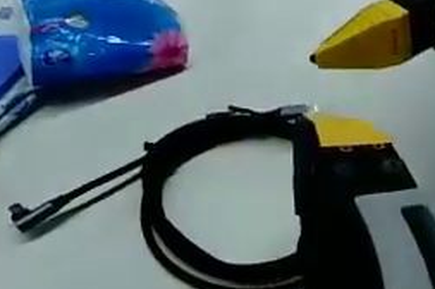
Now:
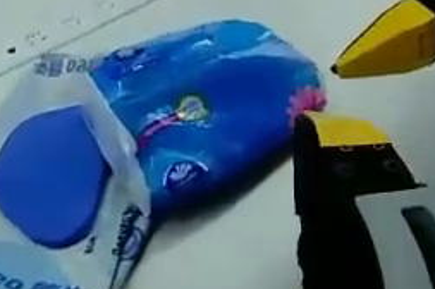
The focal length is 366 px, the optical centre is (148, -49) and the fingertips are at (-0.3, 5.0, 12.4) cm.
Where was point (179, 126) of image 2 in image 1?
[65, 29]
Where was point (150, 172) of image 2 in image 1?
[36, 52]
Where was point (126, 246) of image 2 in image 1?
[14, 107]
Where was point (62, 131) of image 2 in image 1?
out of view
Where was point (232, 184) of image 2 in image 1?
[101, 83]
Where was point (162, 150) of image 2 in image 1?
[47, 39]
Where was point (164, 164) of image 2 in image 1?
[45, 46]
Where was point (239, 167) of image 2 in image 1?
[106, 71]
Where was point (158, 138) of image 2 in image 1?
[47, 33]
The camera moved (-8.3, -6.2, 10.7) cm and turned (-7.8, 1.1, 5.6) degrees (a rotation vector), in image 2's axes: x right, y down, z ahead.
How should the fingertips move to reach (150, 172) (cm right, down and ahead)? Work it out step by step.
Match in image 1: (36, 52)
Lens distortion: too large to triangulate
Depth ~ 15.5 cm
Right of the camera ~ 0.1 cm
Down from the camera ~ 10.8 cm
From the fingertips = (right, down, depth) - fingertips = (0.1, 10.8, 15.5) - (-0.3, 5.0, 12.4) = (0.4, 5.8, 3.1) cm
Is that point where the fingertips would close? no
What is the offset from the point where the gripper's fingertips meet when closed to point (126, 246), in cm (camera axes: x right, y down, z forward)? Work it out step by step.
Match in image 1: (14, 107)
Lens distortion: too large to triangulate
Depth ~ 14.5 cm
Right of the camera ~ -1.1 cm
Down from the camera ~ 15.5 cm
From the fingertips = (right, down, depth) - fingertips = (-1.1, 15.5, 14.5) - (-0.3, 5.0, 12.4) = (-0.8, 10.5, 2.1) cm
Is that point where the fingertips would close? no
